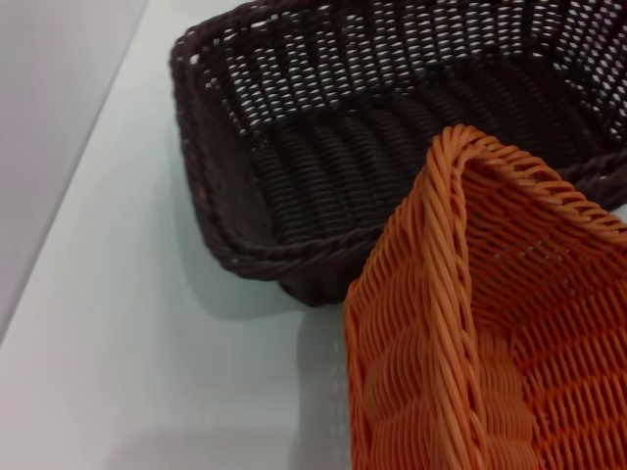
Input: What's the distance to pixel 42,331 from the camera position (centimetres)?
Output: roughly 40.1 cm
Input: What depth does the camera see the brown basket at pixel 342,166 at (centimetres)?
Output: roughly 42.3 cm
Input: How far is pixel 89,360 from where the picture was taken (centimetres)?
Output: roughly 38.7 cm
